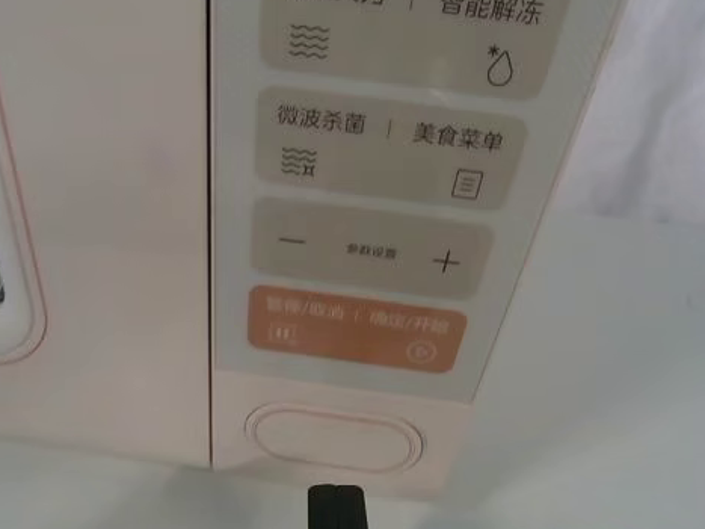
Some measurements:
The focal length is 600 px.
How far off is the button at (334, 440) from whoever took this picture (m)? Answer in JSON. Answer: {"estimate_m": 0.192}
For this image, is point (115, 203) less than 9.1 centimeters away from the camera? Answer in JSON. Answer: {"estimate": false}
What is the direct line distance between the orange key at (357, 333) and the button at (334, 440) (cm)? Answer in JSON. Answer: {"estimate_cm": 4.7}
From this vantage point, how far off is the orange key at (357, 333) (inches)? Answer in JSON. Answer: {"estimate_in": 6.5}
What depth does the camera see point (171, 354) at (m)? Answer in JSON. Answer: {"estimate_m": 0.176}
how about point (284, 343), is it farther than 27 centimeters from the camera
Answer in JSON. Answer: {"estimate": false}
